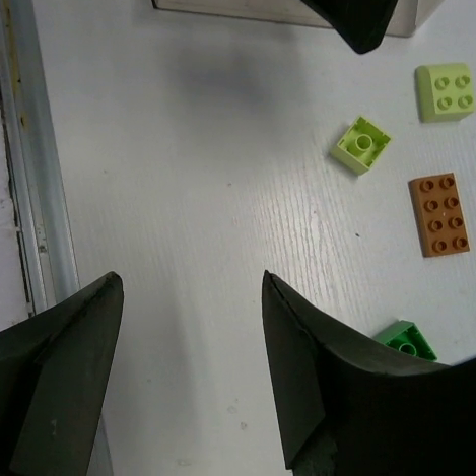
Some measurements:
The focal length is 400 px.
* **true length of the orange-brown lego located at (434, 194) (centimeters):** 6.2
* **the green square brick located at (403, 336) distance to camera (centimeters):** 29.6
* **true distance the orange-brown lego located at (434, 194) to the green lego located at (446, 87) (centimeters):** 8.3
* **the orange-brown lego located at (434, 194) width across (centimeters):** 3.4
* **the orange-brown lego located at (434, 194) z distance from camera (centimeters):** 31.1
